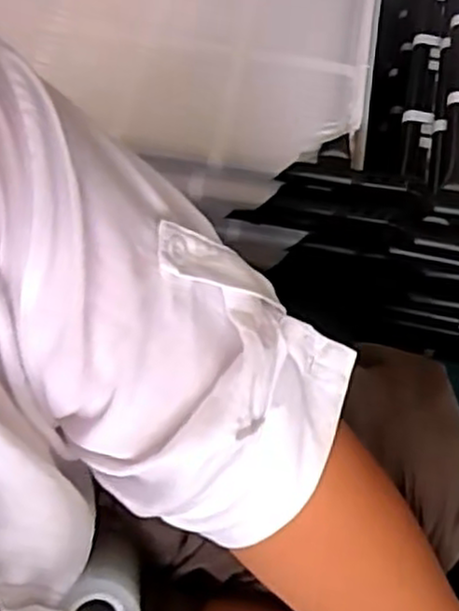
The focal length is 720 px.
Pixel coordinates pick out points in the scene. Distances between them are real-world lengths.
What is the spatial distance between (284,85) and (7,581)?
16.76 inches

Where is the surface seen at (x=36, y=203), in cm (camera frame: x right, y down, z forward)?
(-7.1, -3.9, 27.4)

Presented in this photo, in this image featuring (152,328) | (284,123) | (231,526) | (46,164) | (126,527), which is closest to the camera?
(46,164)

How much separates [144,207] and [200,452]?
110mm

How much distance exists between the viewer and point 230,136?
1.918ft

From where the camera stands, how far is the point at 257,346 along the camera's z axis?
33.0 centimetres

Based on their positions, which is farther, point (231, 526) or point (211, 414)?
point (231, 526)

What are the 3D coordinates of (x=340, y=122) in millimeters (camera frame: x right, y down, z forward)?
(94, -155, 591)

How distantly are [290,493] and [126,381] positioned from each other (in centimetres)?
10.6

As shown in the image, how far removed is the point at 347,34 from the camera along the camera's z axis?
0.611m

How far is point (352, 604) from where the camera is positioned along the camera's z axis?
407 mm

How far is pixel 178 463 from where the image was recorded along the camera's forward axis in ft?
1.115

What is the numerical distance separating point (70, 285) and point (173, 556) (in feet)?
0.838

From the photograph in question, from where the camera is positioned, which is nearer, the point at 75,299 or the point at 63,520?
the point at 75,299

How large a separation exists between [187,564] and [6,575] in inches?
6.85

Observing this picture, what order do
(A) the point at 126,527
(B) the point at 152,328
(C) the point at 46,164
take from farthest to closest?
(A) the point at 126,527
(B) the point at 152,328
(C) the point at 46,164

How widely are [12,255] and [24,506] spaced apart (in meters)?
0.104

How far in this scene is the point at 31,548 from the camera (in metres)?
0.329

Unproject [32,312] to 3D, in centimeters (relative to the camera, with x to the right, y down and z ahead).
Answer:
(-7.5, 0.1, 29.3)

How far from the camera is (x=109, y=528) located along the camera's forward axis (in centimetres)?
49.3

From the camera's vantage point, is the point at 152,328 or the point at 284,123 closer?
the point at 152,328

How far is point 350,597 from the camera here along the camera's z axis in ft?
1.323

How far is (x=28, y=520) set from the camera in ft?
1.042
